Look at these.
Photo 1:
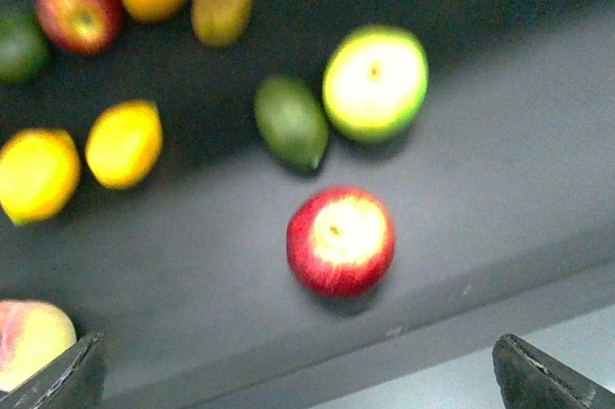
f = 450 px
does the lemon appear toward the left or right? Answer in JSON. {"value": "left"}
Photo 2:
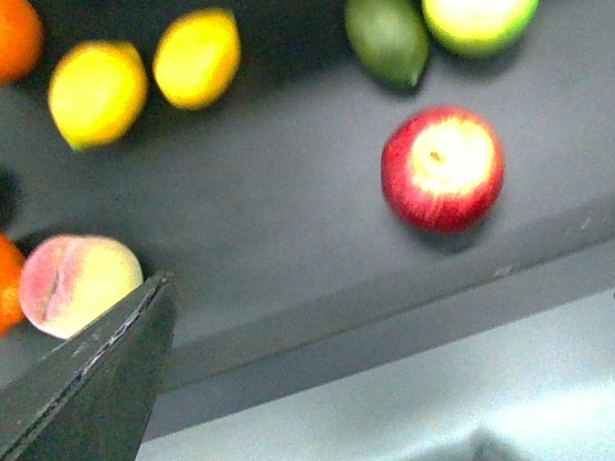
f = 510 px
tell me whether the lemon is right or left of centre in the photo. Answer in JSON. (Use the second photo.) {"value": "left"}
